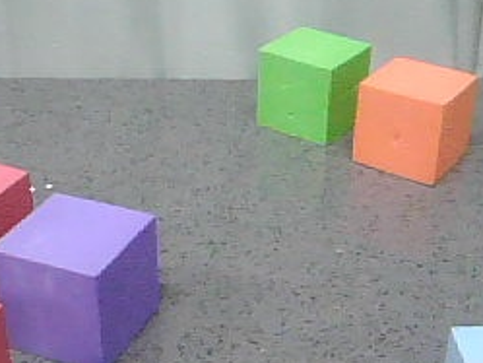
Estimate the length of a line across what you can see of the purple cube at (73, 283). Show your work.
Real size: about 8.3 cm
Opposite edges: (54, 360), (94, 200)
Size in the image = sqrt((94 - 54)^2 + (360 - 200)^2) = 165 px
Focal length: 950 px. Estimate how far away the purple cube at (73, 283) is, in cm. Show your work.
Depth = focal length * real size / size in the image = 950 * 8.3 / 165 = 47.8 cm
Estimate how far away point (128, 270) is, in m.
0.469
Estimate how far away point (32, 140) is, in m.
0.682
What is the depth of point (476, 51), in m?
0.785
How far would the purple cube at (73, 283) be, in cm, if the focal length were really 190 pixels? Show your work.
Depth = focal length * real size / size in the image = 190 * 8.3 / 165 = 9.6 cm
